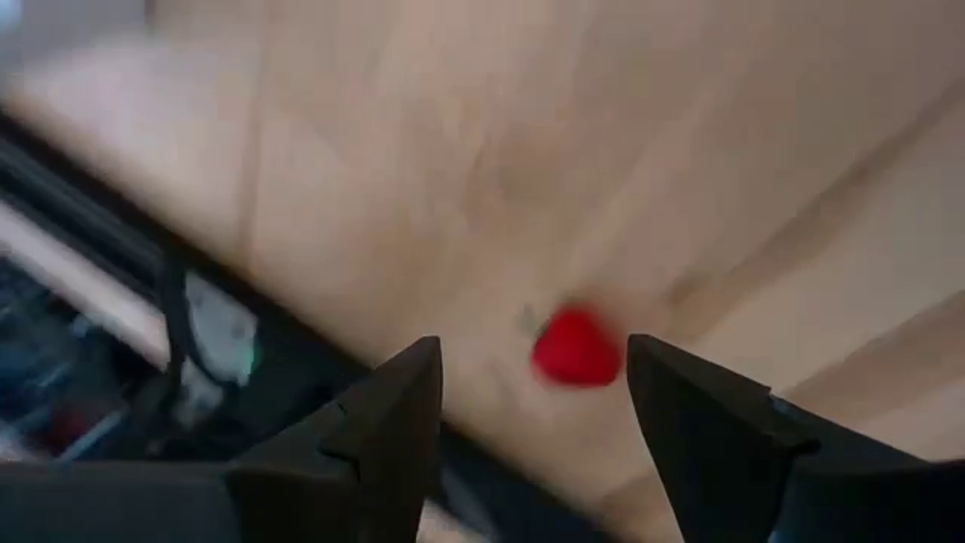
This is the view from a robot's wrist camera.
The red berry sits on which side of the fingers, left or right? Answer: right
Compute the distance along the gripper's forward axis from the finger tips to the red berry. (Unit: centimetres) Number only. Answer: 7.1
